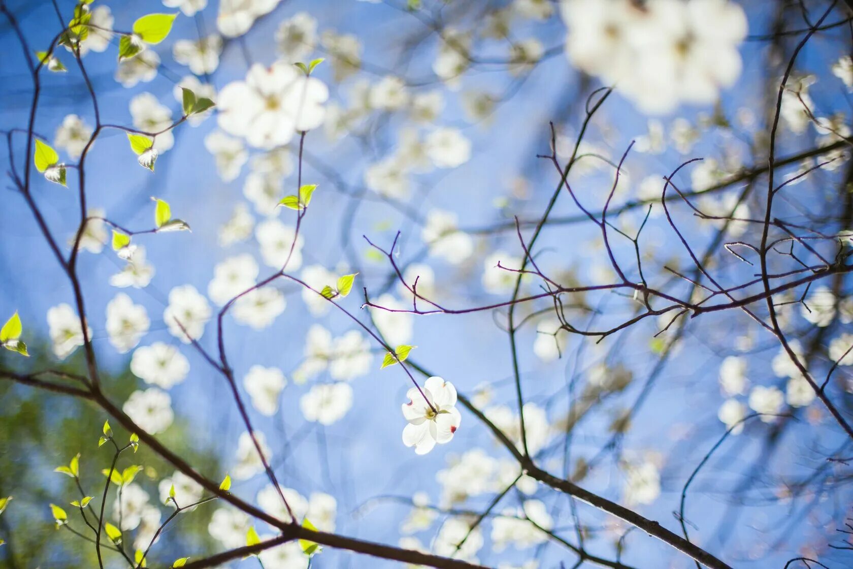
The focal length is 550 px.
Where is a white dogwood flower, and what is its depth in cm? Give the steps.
Position in the image: (272, 105)
Endpoints: (218, 115), (327, 94)
Span in the image = sqrt((327 - 218)**2 + (115 - 94)**2) = 111 px
Real span ~ 8.7 cm
Distance from the camera = focal length * real span / span in the image = 550 * 8.7 / 111 = 43.1 cm
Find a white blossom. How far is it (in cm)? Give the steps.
Position in the image: (430, 414)
Endpoints: (419, 454), (441, 378)
Span in the image = sqrt((441 - 419)**2 + (454 - 378)**2) = 79 px
Real span ~ 6.0 cm
Distance from the camera = focal length * real span / span in the image = 550 * 6.0 / 79 = 41.8 cm
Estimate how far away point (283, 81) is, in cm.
42.4
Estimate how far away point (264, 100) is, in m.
0.429
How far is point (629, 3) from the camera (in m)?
0.279
